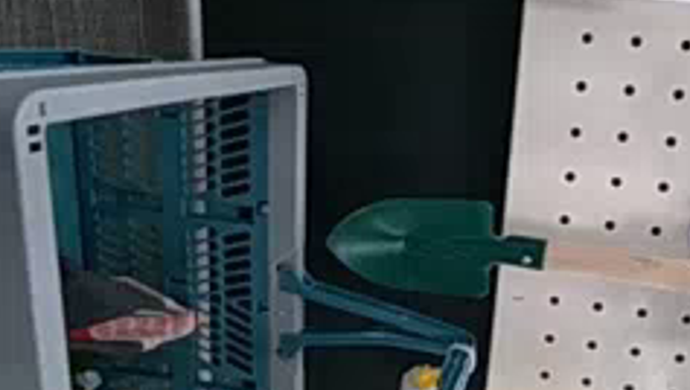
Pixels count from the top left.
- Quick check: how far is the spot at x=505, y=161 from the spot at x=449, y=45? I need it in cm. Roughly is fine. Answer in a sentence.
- The vector from the spot at x=505, y=161 to the spot at x=449, y=45 has a length of 9 centimetres.
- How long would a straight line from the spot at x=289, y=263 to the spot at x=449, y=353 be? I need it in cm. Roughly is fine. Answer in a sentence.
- The distance from the spot at x=289, y=263 to the spot at x=449, y=353 is 11 centimetres.
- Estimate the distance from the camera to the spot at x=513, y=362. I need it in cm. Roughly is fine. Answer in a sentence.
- Looking through the camera, the spot at x=513, y=362 is about 44 centimetres away.
